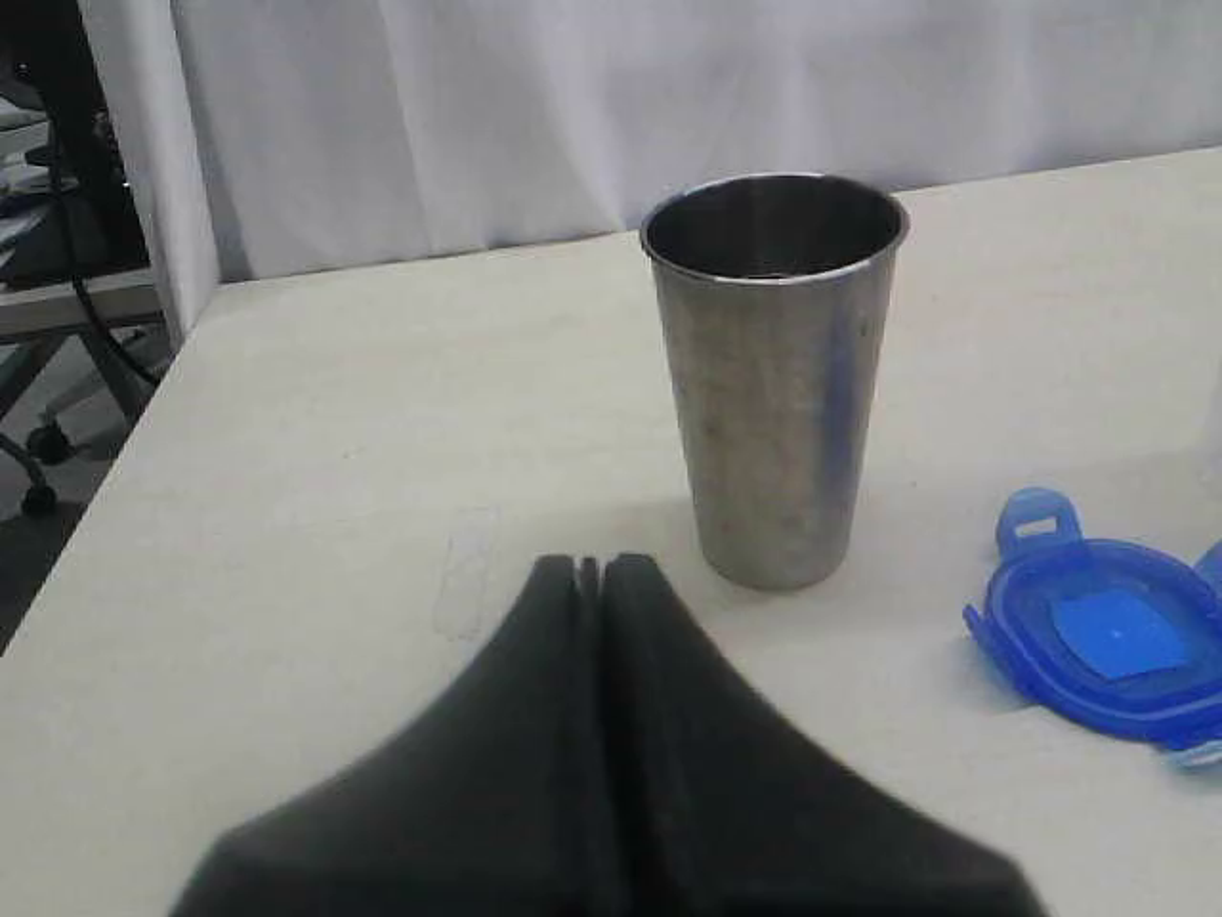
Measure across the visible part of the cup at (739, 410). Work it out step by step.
True size ≈ 15.5 cm
Edge pixels: (710, 565), (785, 176)
Apparent size = √((785 - 710)² + (565 - 176)²) = 396 px
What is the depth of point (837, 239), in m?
0.345
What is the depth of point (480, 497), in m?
0.451
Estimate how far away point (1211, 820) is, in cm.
27.5
